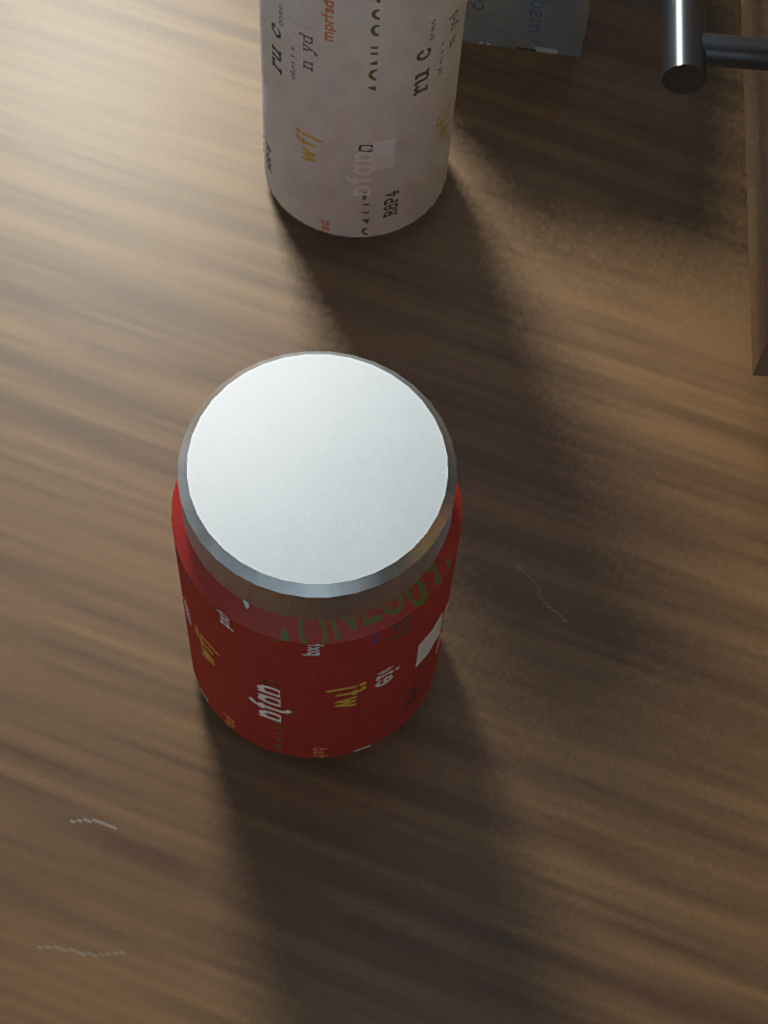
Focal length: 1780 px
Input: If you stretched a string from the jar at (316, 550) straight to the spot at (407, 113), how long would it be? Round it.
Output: 15 cm
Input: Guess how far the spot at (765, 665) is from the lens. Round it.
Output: 45 cm
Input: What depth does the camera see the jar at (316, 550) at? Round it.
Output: 36 cm
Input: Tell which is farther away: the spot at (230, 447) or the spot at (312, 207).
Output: the spot at (312, 207)
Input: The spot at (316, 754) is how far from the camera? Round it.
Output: 43 cm
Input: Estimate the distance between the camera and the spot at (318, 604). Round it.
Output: 36 cm
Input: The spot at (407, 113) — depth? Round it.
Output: 46 cm
